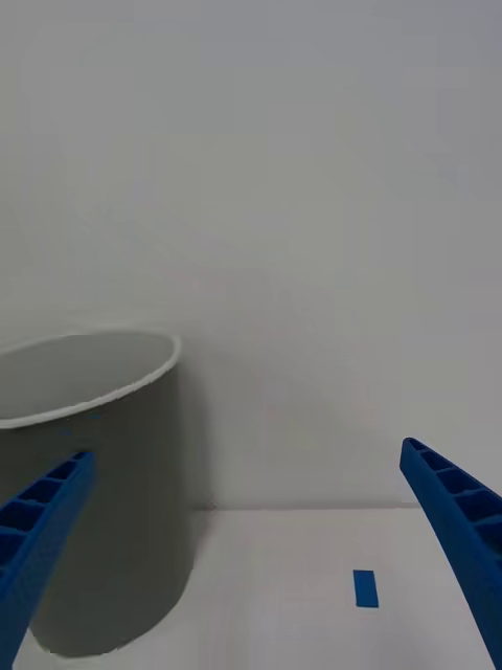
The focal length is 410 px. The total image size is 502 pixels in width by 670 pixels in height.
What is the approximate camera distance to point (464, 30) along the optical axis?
12.60 inches

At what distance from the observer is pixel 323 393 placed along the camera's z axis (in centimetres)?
42.4

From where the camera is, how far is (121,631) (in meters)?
0.328

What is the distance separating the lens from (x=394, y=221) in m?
0.364

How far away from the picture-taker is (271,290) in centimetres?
39.6

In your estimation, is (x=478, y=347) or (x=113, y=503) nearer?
(x=113, y=503)

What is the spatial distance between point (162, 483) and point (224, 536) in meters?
0.158

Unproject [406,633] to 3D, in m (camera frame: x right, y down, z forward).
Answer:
(0.126, 0.233, 0.320)

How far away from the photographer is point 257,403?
17.16 inches

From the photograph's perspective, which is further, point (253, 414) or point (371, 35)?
point (253, 414)

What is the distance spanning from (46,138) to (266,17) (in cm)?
22.4

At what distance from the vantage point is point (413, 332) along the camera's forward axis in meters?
0.392

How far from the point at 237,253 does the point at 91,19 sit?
0.235 meters

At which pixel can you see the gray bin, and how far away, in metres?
(98,503), 0.284 metres

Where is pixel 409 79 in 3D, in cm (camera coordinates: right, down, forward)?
(13.3, -21.1, 33.2)

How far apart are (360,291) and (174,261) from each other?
18.0 centimetres

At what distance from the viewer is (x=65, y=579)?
0.297 metres
